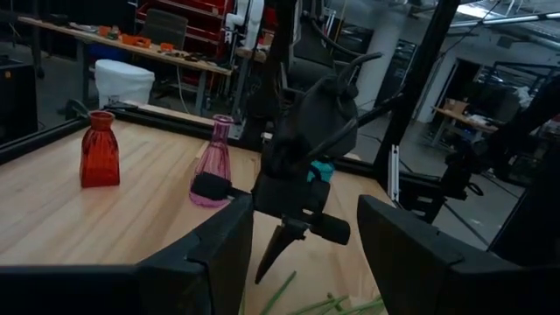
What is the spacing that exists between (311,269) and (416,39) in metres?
5.778

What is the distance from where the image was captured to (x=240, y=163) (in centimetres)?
65.5

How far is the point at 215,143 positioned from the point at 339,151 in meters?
0.236

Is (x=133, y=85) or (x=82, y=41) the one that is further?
(x=82, y=41)

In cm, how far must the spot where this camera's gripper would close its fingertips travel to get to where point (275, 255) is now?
23.4

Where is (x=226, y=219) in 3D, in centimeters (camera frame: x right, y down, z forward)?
(-1.6, 1.7, 8.2)

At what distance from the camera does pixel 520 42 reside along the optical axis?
4635mm

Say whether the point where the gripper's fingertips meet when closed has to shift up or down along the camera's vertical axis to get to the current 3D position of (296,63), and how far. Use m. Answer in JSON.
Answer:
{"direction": "up", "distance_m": 0.140}

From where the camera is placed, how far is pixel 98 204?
0.400m

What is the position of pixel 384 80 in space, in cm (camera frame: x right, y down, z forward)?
(194.3, -151.2, 533.5)

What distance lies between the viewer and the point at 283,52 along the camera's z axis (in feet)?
1.888

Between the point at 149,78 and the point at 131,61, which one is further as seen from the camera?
the point at 131,61

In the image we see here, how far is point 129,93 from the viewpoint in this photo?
233.0cm

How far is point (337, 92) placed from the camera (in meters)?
0.272

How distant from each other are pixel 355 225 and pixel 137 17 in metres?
4.233

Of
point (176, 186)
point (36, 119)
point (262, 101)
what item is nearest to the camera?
point (176, 186)

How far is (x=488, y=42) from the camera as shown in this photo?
15.532 feet

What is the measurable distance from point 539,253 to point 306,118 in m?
2.590

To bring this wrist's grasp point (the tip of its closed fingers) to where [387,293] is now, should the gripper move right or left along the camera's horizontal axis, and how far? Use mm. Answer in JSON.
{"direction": "right", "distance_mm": 21}

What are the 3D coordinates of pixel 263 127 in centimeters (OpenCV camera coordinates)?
(-4.6, -8.4, 73.3)

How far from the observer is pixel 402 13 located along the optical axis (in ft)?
16.258

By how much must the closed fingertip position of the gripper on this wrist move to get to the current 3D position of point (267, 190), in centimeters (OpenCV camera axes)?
(-2.5, 1.3, 19.1)

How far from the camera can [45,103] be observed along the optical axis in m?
2.724

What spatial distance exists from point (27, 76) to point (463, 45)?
19.176 feet

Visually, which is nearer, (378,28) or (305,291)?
(305,291)

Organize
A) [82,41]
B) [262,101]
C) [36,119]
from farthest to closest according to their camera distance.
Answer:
[82,41] → [36,119] → [262,101]

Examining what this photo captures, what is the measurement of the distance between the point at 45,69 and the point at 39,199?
14.786 ft
